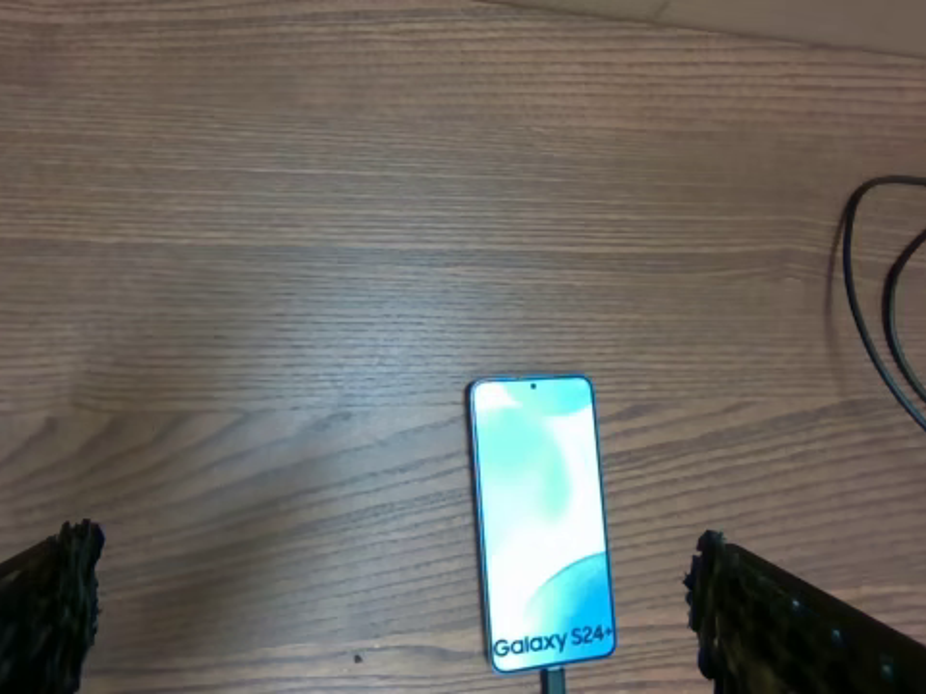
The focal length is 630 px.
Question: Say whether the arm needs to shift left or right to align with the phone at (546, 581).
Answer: right

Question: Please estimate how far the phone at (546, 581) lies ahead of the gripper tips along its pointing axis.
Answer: 182 millimetres

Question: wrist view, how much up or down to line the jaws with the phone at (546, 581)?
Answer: 194 millimetres down

